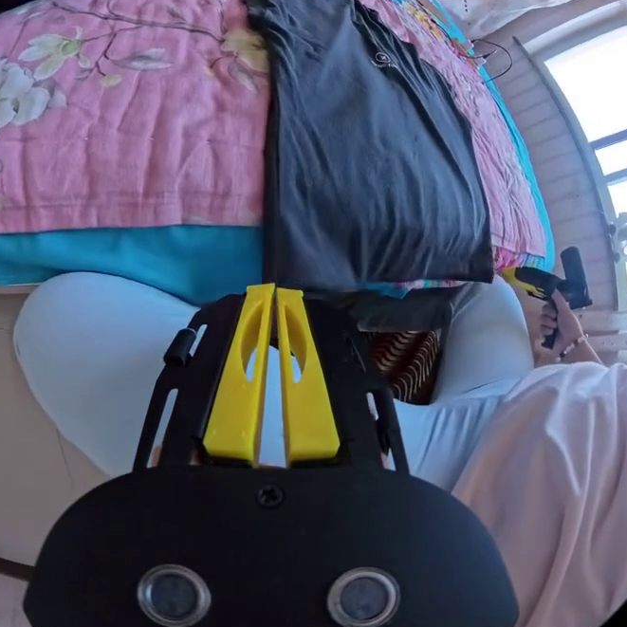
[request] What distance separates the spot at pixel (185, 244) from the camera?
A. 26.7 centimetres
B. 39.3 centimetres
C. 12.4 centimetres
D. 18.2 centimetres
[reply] A
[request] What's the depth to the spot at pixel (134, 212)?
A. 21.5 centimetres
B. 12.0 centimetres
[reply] A
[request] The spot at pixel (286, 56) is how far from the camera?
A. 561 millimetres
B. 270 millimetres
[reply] B
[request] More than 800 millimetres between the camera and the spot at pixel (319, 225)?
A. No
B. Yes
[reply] A
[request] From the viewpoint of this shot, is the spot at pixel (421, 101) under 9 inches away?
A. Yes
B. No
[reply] B
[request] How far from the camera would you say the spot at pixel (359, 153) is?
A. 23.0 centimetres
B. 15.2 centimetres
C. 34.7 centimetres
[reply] C
